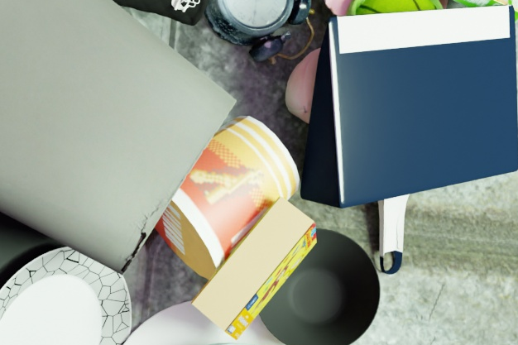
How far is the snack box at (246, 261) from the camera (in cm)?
71.7
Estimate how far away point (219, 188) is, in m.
0.67
